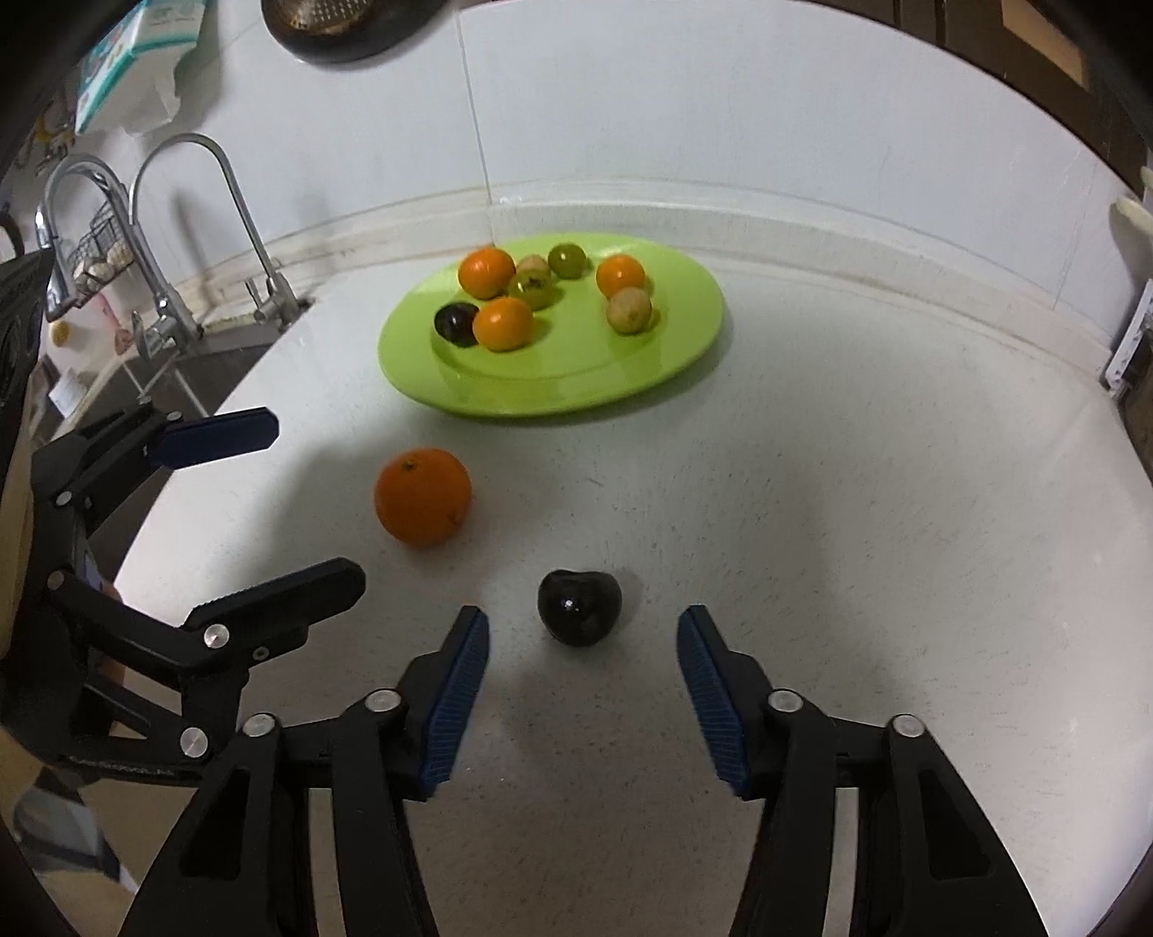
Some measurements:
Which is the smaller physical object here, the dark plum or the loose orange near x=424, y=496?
the dark plum

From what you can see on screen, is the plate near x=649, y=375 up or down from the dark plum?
up

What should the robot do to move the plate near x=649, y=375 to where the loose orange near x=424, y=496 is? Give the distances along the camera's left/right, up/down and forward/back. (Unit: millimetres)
92 mm left, 57 mm down and 44 mm back

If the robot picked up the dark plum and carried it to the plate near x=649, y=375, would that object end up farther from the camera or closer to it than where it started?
farther

